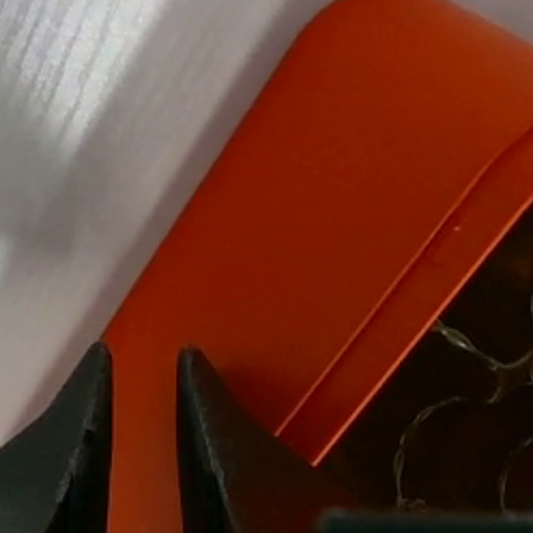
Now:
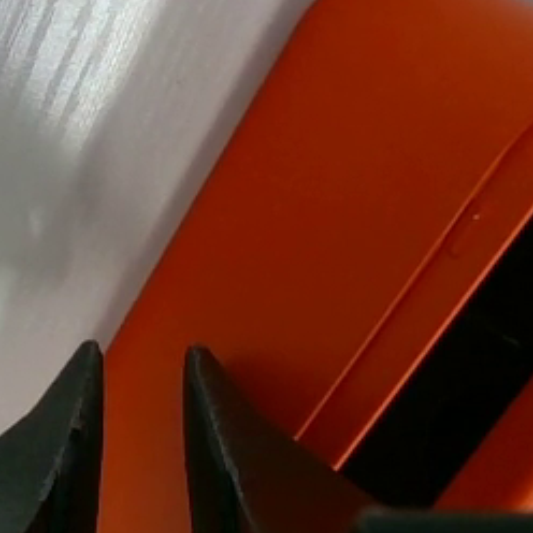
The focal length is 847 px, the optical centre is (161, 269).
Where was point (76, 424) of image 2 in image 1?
on the gripper
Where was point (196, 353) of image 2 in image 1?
on the gripper
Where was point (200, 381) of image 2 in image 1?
on the gripper
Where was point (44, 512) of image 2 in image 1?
on the gripper
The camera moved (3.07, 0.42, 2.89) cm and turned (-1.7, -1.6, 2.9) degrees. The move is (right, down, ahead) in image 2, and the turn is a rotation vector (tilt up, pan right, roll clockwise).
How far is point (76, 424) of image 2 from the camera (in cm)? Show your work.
In image 1: it moves with the camera, so can't triangulate
Depth by eye ~ 10.7 cm
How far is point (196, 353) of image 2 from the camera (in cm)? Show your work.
In image 1: it moves with the camera, so can't triangulate
Depth by eye ~ 14.2 cm
